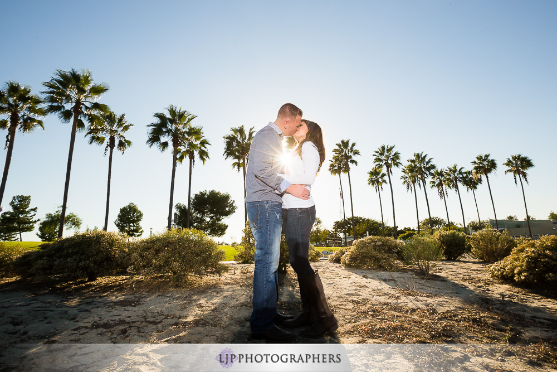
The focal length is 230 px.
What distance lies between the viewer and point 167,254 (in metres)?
5.59

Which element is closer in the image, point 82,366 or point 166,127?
point 82,366

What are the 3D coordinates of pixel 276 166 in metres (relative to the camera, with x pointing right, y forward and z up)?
(-0.02, 2.74, 0.23)

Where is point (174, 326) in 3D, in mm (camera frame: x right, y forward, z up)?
(-1288, 2861, -1731)

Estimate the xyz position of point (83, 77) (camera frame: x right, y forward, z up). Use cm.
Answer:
(-1273, 1513, 705)

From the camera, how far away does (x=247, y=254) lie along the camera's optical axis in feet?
27.6

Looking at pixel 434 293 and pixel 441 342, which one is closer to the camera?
pixel 441 342

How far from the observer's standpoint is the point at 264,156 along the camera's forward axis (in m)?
2.59

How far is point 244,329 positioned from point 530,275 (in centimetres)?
623

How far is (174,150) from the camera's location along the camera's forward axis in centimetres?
1912

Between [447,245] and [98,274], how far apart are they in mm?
14898

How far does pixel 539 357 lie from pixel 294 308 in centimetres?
267

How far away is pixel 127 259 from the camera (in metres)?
6.23

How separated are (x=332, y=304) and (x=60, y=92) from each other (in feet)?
65.7

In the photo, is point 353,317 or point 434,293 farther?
point 434,293

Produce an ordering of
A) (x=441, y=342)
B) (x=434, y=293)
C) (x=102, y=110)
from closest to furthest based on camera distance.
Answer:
(x=441, y=342), (x=434, y=293), (x=102, y=110)

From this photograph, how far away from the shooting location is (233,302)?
13.1 feet

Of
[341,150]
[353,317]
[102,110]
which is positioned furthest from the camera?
[341,150]

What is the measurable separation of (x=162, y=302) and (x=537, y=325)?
536cm

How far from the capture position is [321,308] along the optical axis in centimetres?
256

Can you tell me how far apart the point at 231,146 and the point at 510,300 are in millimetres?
21379

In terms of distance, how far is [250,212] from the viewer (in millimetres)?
2627

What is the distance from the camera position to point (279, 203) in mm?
2654
